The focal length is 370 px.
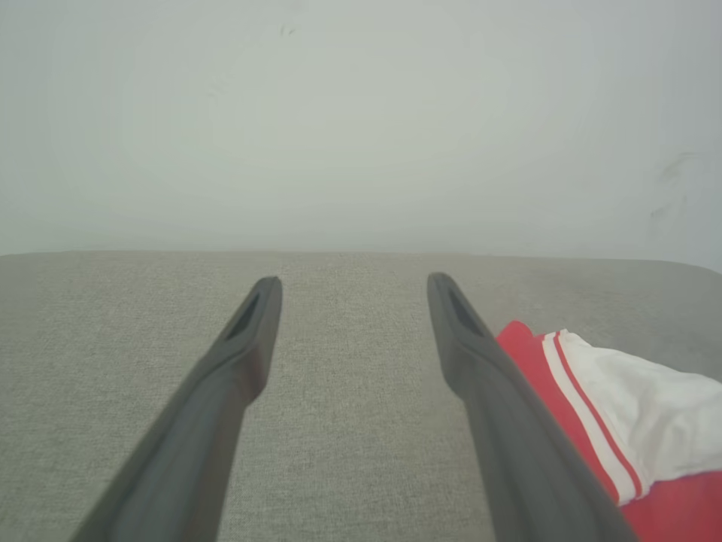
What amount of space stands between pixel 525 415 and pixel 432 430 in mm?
210

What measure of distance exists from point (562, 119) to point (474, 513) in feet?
2.04

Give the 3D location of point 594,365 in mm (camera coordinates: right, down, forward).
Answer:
(153, 62, 235)

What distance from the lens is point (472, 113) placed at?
57.7 centimetres

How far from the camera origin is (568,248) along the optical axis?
738 mm

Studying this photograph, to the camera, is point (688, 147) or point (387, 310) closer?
point (387, 310)

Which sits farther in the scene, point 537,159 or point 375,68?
point 537,159

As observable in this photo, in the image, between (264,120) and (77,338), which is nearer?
(77,338)

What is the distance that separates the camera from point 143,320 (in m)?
0.33

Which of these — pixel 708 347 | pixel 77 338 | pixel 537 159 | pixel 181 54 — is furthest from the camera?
pixel 537 159

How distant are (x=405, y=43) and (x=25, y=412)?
580 mm

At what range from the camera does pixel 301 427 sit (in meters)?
0.25

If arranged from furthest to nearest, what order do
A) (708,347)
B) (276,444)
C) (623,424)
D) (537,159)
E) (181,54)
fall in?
1. (537,159)
2. (181,54)
3. (708,347)
4. (276,444)
5. (623,424)

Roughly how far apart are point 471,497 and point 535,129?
58.4cm

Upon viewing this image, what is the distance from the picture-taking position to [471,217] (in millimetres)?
672

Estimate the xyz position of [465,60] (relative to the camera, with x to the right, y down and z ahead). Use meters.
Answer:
(0.158, -0.318, 0.536)

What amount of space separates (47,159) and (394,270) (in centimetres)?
53.9

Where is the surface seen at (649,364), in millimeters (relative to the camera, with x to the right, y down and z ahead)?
(184, 60, 226)

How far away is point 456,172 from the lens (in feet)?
2.04

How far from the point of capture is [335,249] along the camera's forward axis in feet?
2.18

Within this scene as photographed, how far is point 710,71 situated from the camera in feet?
1.94

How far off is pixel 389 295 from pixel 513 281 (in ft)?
0.54

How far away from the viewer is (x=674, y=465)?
6.76 inches
